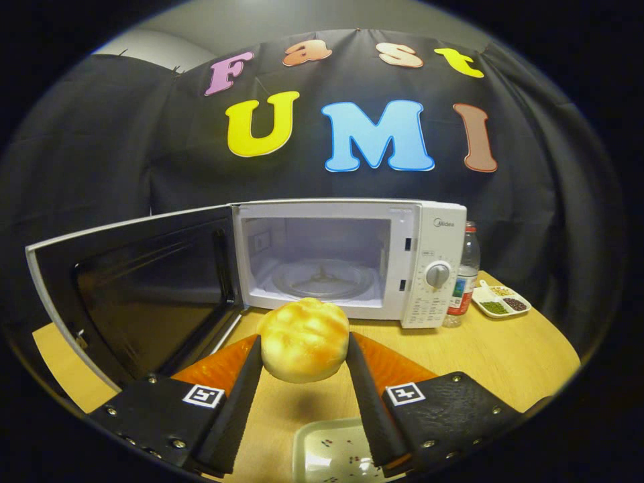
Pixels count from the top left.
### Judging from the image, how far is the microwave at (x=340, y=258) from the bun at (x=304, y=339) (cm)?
Best guess: 49.3 cm.

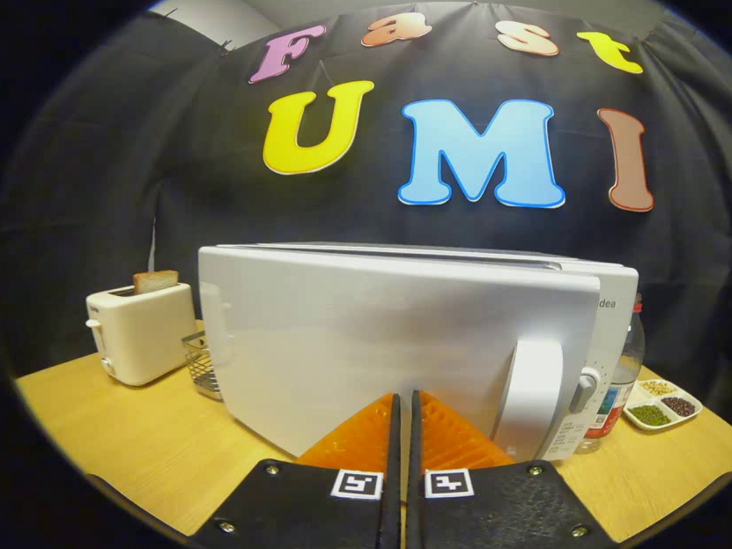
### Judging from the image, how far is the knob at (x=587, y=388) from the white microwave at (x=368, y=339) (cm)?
Best guess: 18.2 cm.

